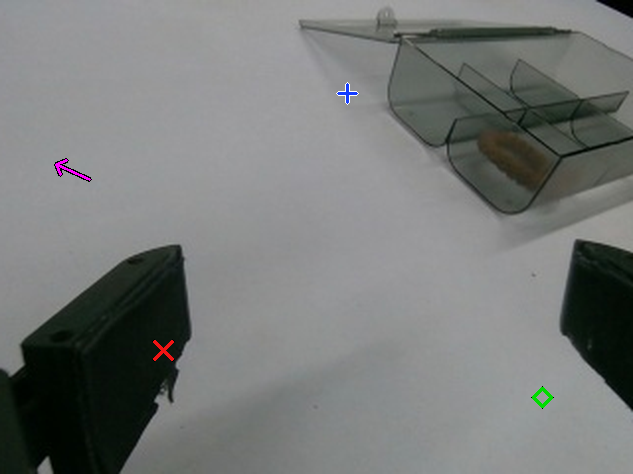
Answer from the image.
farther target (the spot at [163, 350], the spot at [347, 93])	the spot at [347, 93]
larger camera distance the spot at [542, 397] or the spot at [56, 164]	the spot at [56, 164]
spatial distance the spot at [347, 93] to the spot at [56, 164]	6.9 in
